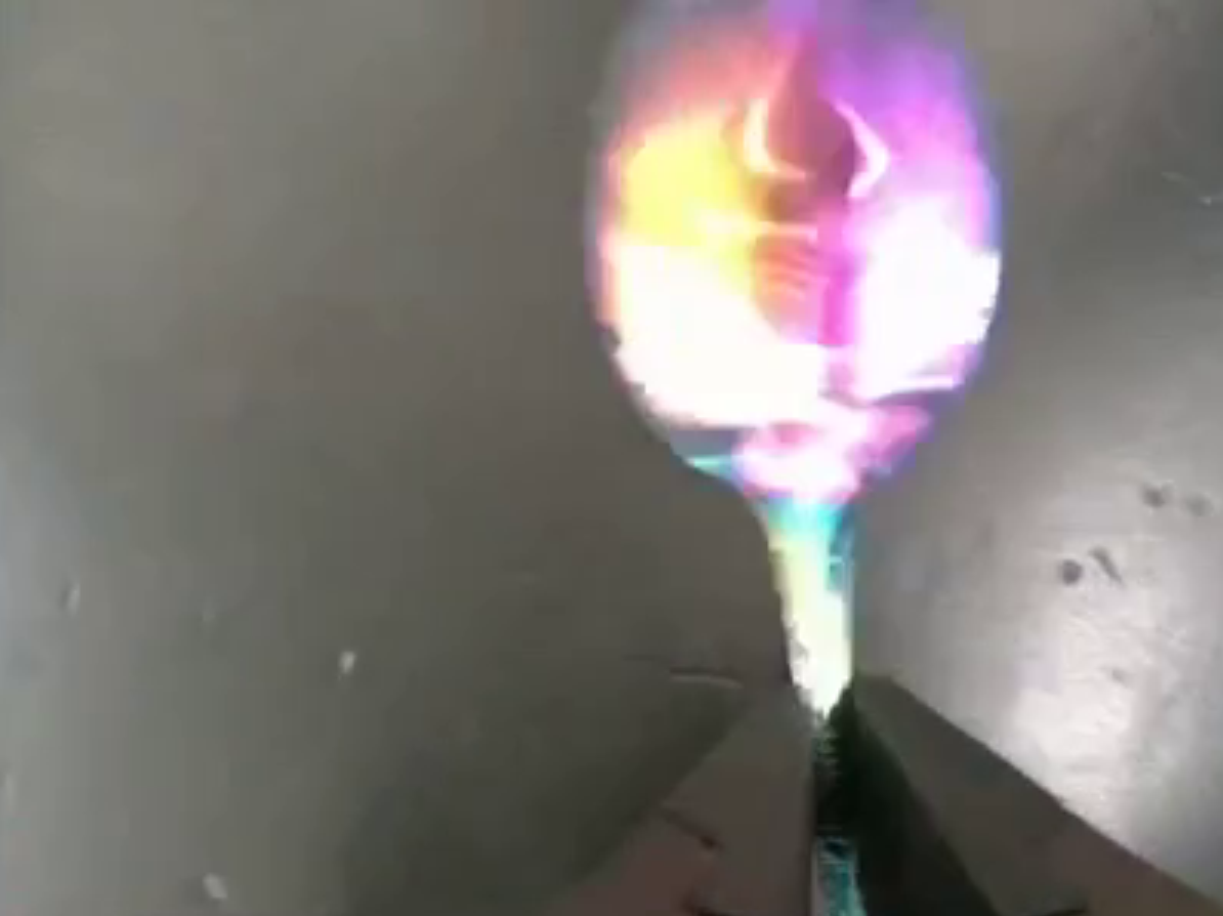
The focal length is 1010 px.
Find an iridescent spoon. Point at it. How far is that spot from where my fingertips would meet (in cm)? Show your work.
Where the fingertips would meet: pixel (825, 731), depth ≈ 10.9 cm
Iridescent spoon: pixel (797, 198), depth ≈ 9.9 cm
Forward = object depth - fingertip depth = 9.9 - 10.9 = -1.0 cm
Right of the fingertips ≈ -0.4 cm
Down from the fingertips ≈ -5.4 cm
Total distance = √(forward² + right² + down²) = √((-1.0)² + (-0.4)² + (-5.4)²) = 5.5 cm
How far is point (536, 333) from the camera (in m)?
0.111
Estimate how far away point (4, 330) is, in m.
0.110
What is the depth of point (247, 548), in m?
0.108
